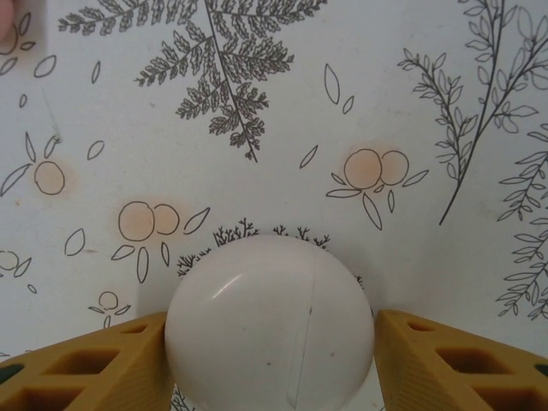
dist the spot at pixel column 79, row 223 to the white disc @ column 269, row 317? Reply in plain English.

A string stretched from the spot at pixel column 79, row 223 to the white disc @ column 269, row 317 would measure 5.6 centimetres.

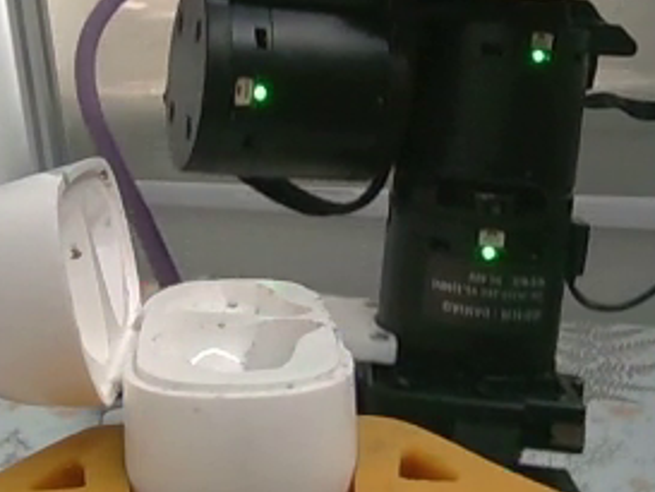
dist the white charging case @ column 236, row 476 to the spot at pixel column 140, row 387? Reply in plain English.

A string stretched from the white charging case @ column 236, row 476 to the spot at pixel column 140, row 387 would measure 1.1 centimetres.

